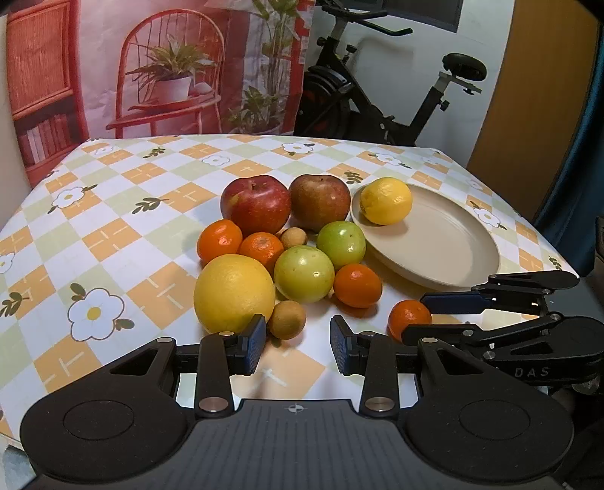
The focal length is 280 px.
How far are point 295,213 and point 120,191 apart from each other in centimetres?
24.6

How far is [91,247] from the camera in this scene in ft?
0.800

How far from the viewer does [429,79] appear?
116.4cm

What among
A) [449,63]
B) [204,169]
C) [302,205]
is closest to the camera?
[302,205]

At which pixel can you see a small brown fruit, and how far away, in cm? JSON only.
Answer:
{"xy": [287, 319], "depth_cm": 19.5}

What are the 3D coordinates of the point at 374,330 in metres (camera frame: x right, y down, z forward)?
(0.065, 0.063, 0.223)

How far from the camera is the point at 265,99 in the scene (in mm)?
1133

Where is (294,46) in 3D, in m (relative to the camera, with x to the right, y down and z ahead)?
(-0.008, -0.972, 1.055)

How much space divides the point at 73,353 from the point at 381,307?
26.6cm

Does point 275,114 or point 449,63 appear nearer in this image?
point 449,63

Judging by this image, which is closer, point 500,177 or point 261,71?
point 500,177

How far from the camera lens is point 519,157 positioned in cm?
67.4

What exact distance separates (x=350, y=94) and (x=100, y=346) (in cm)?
145.0

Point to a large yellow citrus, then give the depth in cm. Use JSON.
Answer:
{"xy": [234, 293], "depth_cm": 16.8}

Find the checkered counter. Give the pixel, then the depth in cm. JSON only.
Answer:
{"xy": [113, 234], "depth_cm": 26.4}

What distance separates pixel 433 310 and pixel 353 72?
1.657 meters

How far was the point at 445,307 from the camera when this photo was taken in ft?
0.687

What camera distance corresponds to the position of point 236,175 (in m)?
0.387

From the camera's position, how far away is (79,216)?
27.7cm

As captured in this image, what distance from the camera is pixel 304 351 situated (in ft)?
0.659
